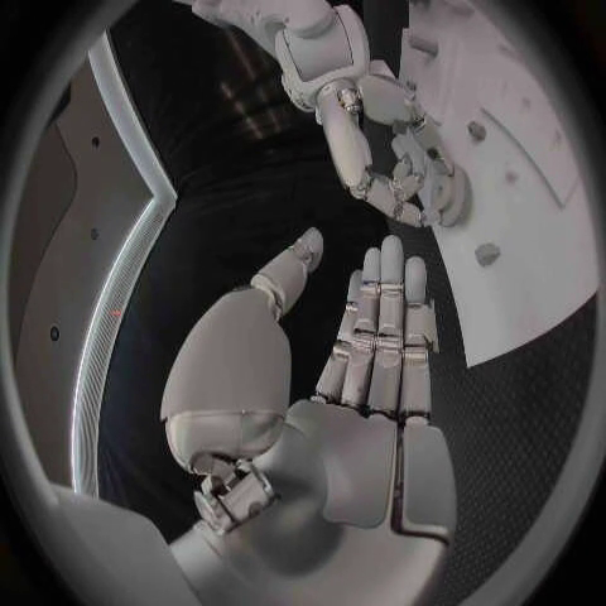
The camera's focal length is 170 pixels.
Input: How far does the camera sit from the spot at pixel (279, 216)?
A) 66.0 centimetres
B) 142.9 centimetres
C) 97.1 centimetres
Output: C) 97.1 centimetres
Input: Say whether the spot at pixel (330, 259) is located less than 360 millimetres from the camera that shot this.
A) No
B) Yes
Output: A) No
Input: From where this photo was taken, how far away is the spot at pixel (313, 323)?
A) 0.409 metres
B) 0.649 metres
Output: B) 0.649 metres
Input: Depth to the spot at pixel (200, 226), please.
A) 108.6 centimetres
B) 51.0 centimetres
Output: A) 108.6 centimetres
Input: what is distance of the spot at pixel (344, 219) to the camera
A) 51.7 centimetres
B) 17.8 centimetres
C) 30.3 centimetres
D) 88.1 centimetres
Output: D) 88.1 centimetres
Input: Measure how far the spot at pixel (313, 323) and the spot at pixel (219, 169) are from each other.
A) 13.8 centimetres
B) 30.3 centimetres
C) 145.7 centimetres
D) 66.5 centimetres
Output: C) 145.7 centimetres
